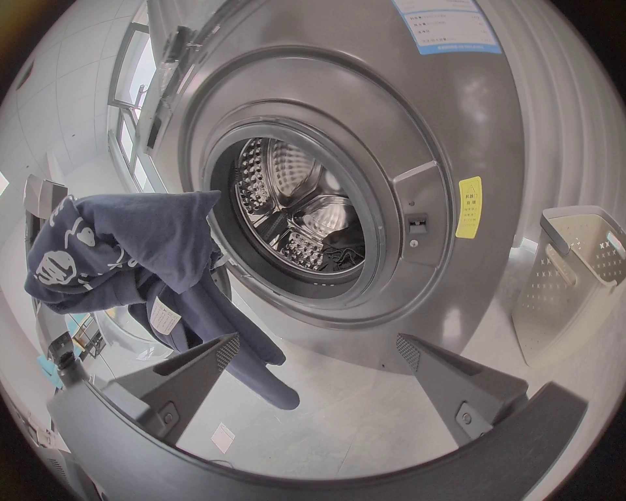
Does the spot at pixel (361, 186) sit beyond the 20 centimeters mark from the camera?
no

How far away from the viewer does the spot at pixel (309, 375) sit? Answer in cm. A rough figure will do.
47 centimeters

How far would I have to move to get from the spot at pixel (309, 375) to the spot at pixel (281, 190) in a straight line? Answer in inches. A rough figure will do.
24 inches

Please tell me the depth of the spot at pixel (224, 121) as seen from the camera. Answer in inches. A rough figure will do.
6 inches

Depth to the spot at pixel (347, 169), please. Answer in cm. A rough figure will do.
14 centimeters

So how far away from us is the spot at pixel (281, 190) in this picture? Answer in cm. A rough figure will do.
55 centimeters

